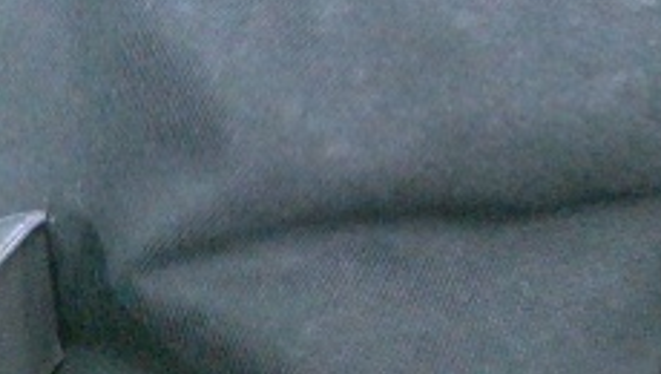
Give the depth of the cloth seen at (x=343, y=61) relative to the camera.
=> Roughly 9.4 cm.
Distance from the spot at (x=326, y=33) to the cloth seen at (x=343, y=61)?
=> Roughly 0.5 cm.
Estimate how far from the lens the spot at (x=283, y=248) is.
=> Roughly 9.2 cm.
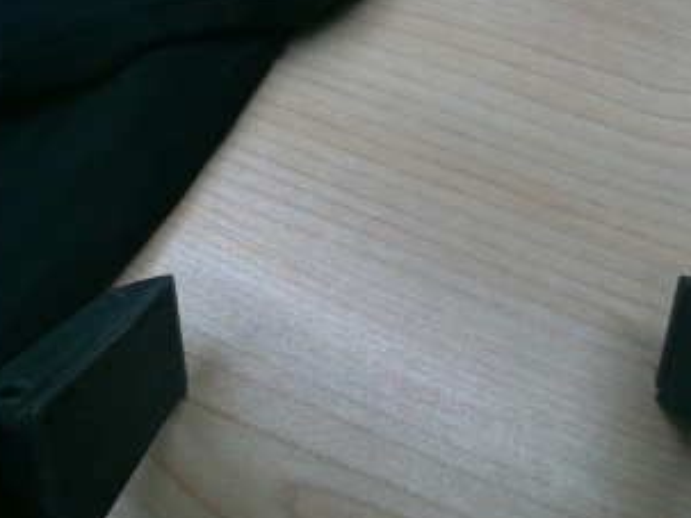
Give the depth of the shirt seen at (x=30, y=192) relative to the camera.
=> Roughly 11.6 cm.
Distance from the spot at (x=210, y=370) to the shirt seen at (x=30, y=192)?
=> Roughly 6.0 cm.
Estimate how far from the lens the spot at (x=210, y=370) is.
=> Roughly 10.0 cm.
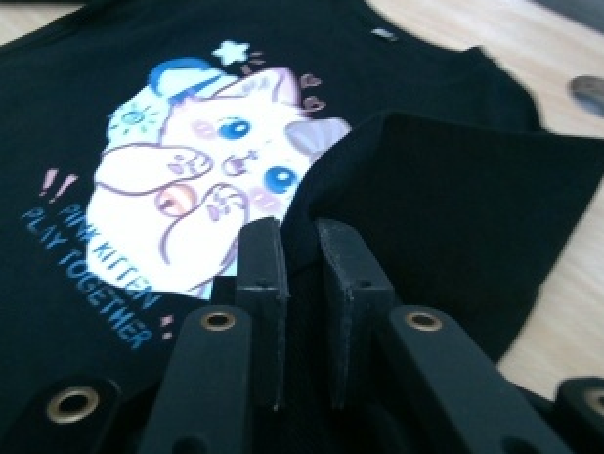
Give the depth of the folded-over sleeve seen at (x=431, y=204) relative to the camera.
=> Roughly 18.3 cm.
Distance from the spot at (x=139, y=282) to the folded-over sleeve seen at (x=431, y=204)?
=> Roughly 14.7 cm.
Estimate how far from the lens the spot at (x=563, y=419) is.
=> Roughly 6.1 cm.
